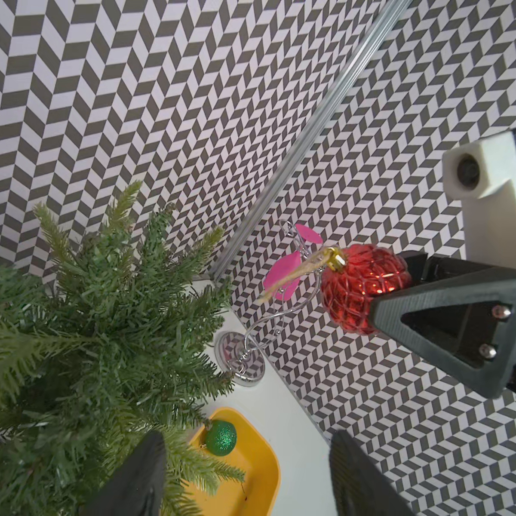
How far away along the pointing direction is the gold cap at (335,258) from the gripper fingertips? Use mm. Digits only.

100

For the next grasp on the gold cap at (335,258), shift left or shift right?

right

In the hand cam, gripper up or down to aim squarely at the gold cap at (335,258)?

up

